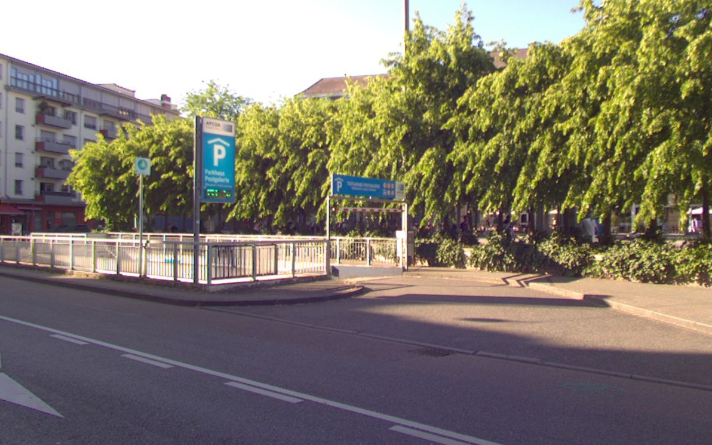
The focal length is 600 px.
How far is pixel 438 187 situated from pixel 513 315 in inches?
376

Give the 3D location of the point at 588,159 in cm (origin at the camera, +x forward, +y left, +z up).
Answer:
(1473, -573, 152)

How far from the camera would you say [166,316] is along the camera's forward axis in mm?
10582

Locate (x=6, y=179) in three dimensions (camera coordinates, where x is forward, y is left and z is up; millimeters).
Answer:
(60102, 35526, 4233)

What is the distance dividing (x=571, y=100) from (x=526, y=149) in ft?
6.62

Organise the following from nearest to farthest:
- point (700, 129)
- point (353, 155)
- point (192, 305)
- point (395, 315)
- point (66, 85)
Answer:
point (395, 315) < point (192, 305) < point (700, 129) < point (353, 155) < point (66, 85)

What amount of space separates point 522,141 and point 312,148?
11.7m

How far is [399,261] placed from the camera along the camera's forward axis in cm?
2207

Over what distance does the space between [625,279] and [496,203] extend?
4.32 m

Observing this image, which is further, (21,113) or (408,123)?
(21,113)

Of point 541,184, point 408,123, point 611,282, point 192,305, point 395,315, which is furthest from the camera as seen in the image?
point 408,123

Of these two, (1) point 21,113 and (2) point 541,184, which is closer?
(2) point 541,184

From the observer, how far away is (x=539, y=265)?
16.9 m

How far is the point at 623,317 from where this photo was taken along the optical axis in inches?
401

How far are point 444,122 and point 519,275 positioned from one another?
5.32m

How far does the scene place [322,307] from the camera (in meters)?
11.7

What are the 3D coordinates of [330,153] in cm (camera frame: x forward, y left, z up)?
(2631, 114, 297)

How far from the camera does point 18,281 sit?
1757cm

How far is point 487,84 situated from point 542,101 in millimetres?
3348

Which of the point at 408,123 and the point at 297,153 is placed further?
the point at 297,153

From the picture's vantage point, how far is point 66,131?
2644 inches

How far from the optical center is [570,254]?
1618 cm

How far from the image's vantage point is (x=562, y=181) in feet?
54.7
